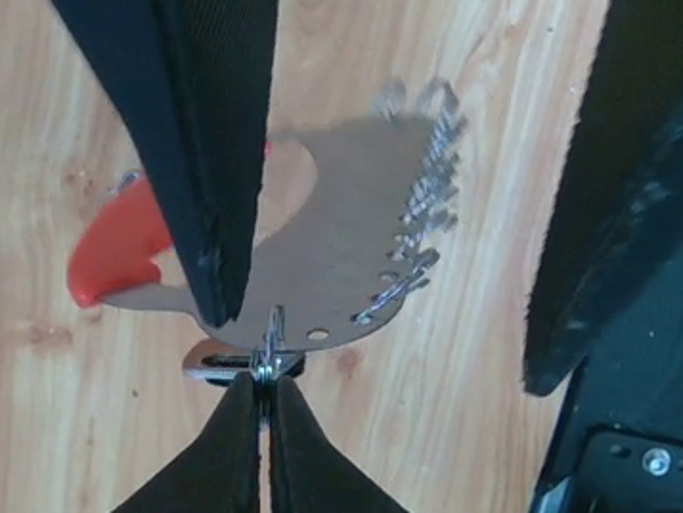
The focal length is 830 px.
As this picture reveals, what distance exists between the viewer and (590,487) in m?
0.456

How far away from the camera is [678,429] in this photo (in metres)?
0.445

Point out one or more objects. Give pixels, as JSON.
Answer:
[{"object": "keyring", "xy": [341, 236]}]

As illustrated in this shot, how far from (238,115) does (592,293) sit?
0.042 metres

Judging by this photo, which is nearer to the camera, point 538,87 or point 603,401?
point 538,87

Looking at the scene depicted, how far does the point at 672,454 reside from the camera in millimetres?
449

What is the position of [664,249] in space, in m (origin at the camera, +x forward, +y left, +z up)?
(0.081, -0.030, 0.001)

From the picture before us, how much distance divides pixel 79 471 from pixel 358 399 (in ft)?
0.562

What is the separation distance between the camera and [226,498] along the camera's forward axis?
0.274ft

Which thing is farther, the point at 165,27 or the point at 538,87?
the point at 538,87

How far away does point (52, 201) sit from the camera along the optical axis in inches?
17.01

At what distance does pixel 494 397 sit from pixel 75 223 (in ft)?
0.797

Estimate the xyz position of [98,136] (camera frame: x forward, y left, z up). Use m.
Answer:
(0.423, 0.127, 0.062)

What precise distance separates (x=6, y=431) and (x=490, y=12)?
0.352 meters

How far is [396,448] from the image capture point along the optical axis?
0.460 metres

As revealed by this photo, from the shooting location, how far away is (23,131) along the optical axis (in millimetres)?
424

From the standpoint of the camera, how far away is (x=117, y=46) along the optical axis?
0.235ft

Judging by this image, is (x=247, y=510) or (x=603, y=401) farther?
(x=603, y=401)
